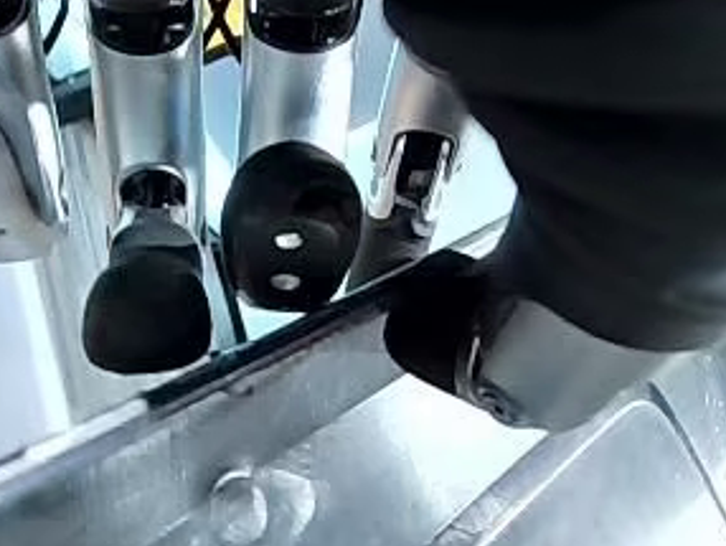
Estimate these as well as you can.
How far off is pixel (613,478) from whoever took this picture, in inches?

6.9

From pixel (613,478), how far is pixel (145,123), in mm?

118

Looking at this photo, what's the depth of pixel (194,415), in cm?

10.5

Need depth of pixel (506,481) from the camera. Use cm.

15.2

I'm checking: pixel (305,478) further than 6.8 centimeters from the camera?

Yep

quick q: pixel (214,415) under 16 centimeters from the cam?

Yep

